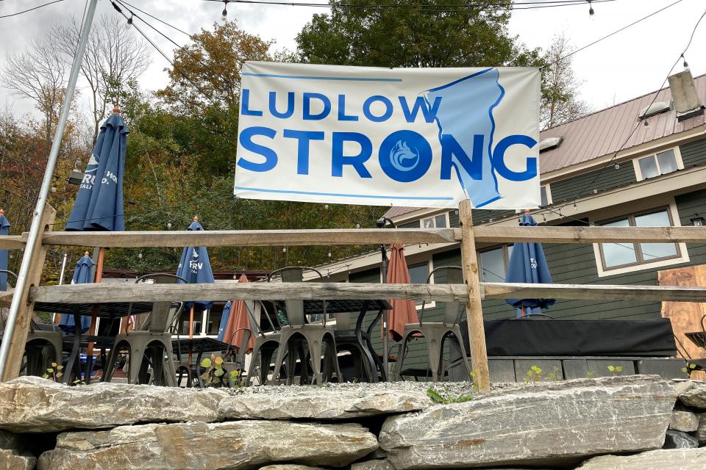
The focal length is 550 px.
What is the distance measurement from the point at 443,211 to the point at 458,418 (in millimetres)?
13488

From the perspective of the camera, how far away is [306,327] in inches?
163

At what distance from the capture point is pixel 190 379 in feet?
19.0

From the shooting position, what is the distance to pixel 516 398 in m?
2.96

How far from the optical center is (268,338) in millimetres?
4418

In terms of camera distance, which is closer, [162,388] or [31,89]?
[162,388]

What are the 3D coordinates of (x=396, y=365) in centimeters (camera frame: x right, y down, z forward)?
(36, 107, 454)

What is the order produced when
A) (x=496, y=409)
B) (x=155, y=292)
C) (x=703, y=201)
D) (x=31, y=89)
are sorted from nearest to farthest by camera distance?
(x=496, y=409) < (x=155, y=292) < (x=703, y=201) < (x=31, y=89)

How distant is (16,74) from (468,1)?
676 inches

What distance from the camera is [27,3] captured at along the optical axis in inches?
314

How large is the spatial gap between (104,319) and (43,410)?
267 centimetres

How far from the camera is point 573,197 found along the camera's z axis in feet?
41.5

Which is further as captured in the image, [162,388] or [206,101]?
[206,101]

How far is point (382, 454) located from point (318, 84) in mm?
2776

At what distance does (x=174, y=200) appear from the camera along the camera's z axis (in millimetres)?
21344

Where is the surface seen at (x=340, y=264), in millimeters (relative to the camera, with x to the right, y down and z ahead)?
(-325, 798, 14844)

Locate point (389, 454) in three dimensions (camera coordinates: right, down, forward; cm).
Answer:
(20, 118, 298)

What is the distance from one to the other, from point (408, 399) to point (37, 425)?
6.64ft

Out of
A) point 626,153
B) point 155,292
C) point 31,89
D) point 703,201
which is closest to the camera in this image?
point 155,292

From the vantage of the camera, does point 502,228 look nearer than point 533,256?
Yes

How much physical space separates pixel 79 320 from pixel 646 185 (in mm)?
10716

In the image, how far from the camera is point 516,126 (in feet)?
14.5

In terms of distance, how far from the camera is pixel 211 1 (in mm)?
6531
